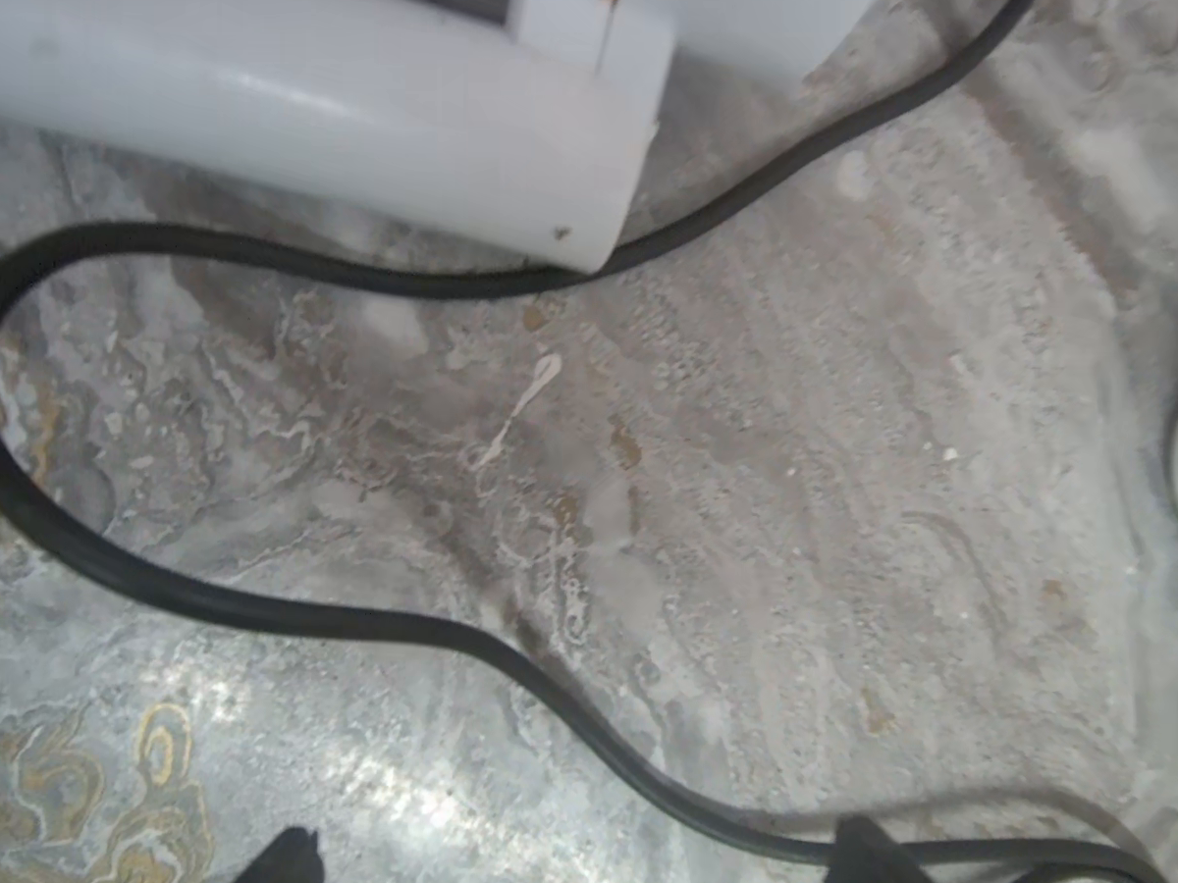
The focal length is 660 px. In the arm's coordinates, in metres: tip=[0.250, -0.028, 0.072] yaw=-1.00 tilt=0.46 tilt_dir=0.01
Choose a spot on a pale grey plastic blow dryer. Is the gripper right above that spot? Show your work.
Pale grey plastic blow dryer: pixel (222, 70)
Where the gripper would land: (515, 695)
Offset right in the image ≈ -0.047 m
Offset up in the image ≈ 0.107 m
Image right, in the arm's axes = (cos(yaw), sin(yaw)) = (cos(-1.00), sin(-1.00)) = (0.540, -0.841)
Image up, in the arm's axes = (-sin(yaw), cos(yaw)) = (0.841, 0.540)
Move = offset right * image right + offset up * image up = -0.047 * (0.540, -0.841) + 0.107 * (0.841, 0.540) = (0.065, 0.097) m
Target = tip + move = (0.250, -0.028) + (0.065, 0.097) = (0.315, 0.069) m
Length of the move = sqrt(0.065^2 + 0.097^2) = 0.117 m
Lined up (within 0.02 m)? 0.117 >= 0.02, so no
